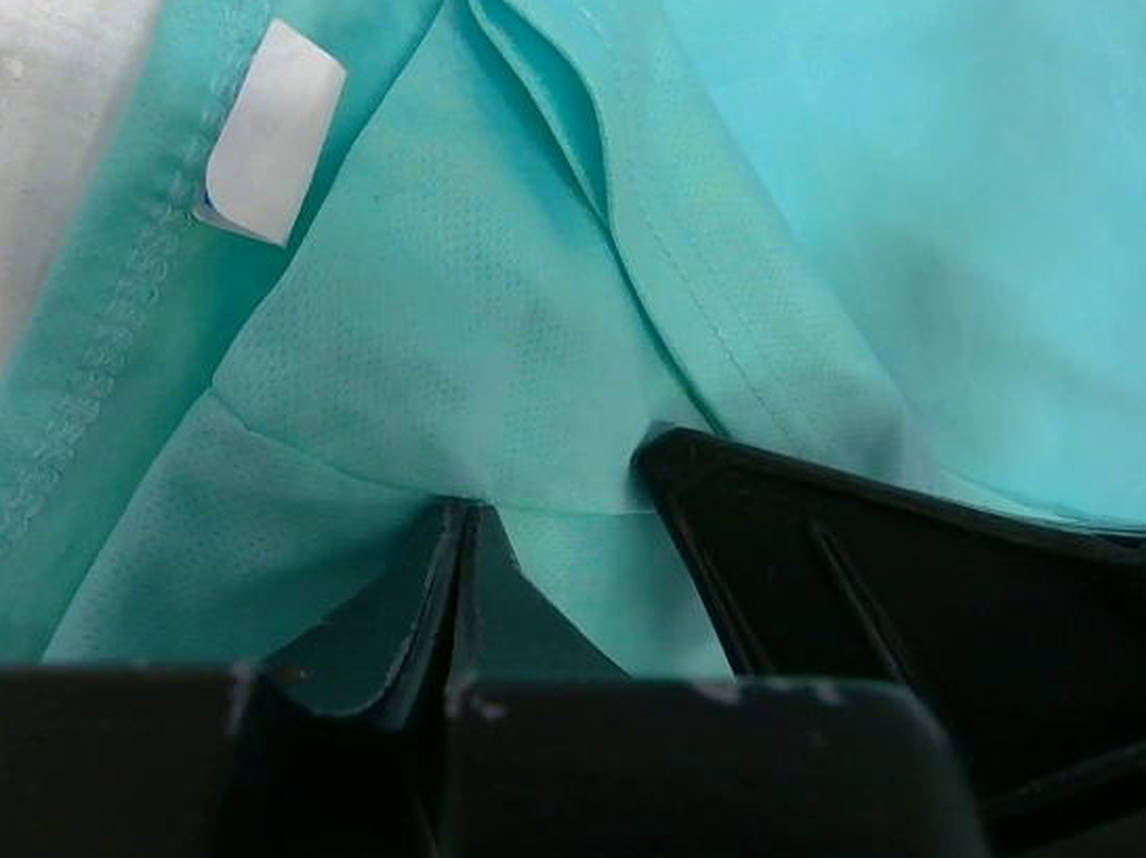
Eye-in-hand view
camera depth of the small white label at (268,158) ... 119 mm
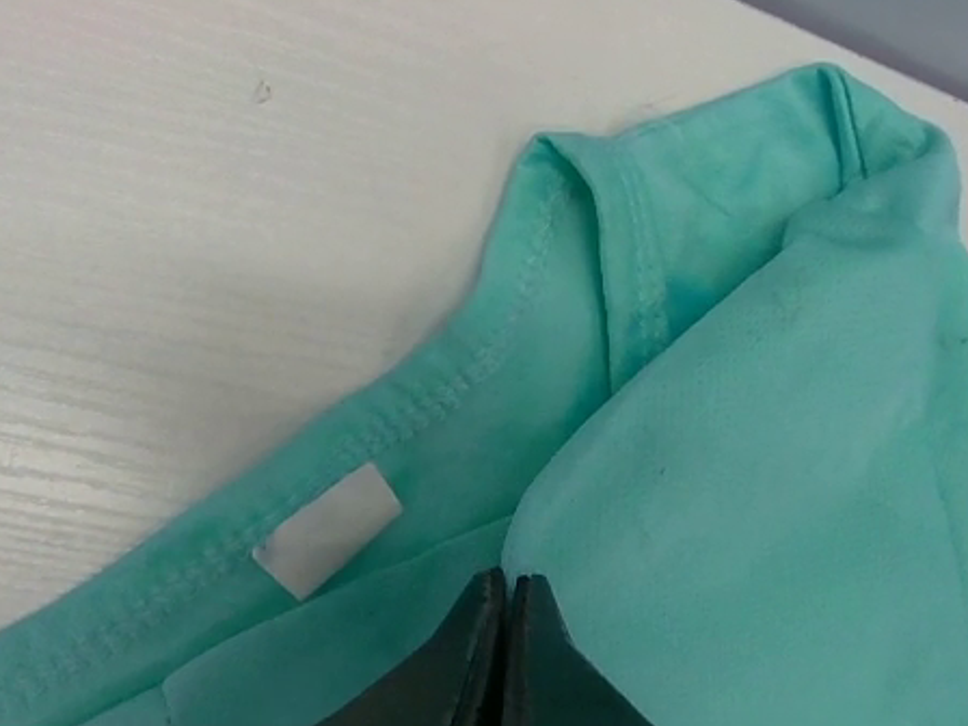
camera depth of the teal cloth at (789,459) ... 183 mm
